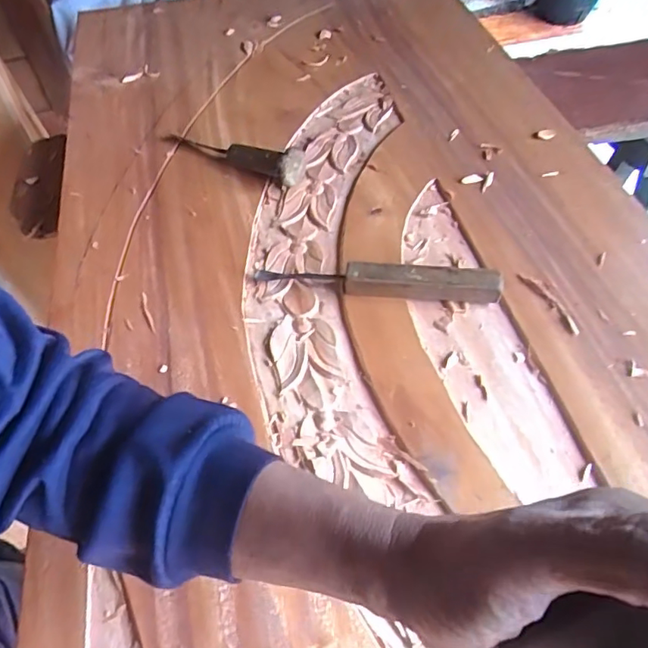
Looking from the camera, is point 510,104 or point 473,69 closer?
point 510,104

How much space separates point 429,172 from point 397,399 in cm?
27.9

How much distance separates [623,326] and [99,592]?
45.4 centimetres

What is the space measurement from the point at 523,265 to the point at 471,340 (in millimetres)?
99

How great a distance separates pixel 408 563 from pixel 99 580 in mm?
253

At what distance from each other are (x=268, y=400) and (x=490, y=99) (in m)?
0.487

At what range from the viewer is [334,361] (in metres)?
0.456

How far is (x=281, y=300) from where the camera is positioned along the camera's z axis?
1.623 feet

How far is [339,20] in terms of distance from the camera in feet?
2.582

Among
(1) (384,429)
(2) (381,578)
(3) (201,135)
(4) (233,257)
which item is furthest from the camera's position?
(3) (201,135)

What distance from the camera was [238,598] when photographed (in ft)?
1.140

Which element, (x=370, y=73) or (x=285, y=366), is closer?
(x=285, y=366)

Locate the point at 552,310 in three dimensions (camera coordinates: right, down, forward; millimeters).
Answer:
(201, -12, 469)

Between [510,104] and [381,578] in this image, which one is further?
[510,104]

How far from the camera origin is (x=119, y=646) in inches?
13.26

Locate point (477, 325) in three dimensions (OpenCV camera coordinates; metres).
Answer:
(0.136, 0.001, 0.472)

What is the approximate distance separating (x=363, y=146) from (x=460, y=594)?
53.8 centimetres

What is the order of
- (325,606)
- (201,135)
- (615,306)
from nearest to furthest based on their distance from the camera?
(325,606) → (615,306) → (201,135)

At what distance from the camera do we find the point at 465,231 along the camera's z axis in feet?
1.780

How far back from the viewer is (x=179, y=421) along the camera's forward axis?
0.873ft

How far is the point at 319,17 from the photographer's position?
80.3 cm

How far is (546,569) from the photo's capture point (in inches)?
6.26

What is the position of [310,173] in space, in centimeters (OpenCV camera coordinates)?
(-1.5, -16.9, 59.9)
